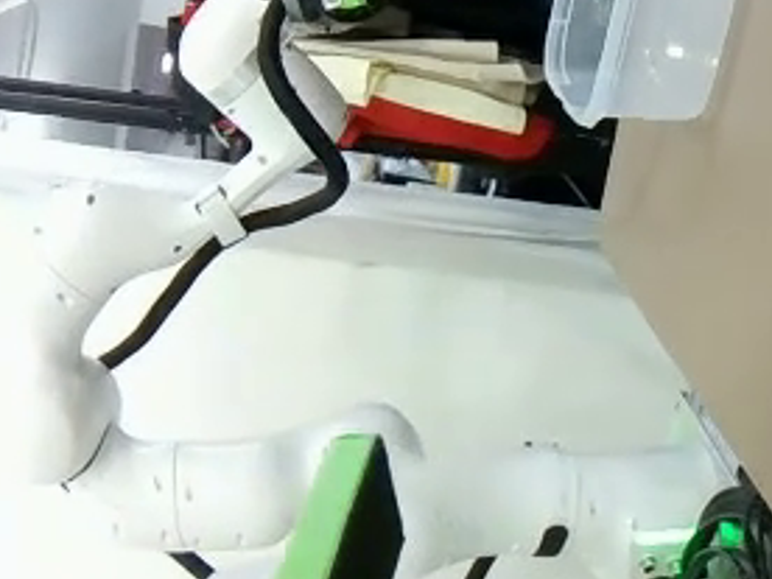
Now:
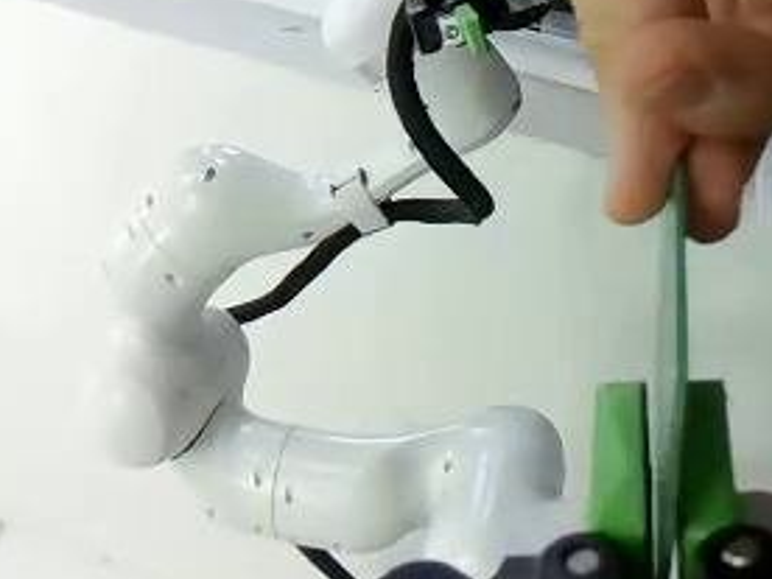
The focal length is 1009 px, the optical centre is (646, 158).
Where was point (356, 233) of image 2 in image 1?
[217, 247]
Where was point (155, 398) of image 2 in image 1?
[63, 413]
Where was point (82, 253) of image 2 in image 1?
out of view
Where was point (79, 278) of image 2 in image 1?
out of view
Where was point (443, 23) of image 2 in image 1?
out of view
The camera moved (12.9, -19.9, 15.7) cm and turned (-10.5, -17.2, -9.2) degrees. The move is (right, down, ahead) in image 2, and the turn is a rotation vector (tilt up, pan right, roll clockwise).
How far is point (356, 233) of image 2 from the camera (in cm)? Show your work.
Same point in image 1: (217, 247)
Lens distortion: too large to triangulate
Estimated depth ~ 84.8 cm
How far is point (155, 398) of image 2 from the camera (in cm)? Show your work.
Same point in image 1: (63, 413)
Lens distortion: too large to triangulate
Estimated depth ~ 76.7 cm
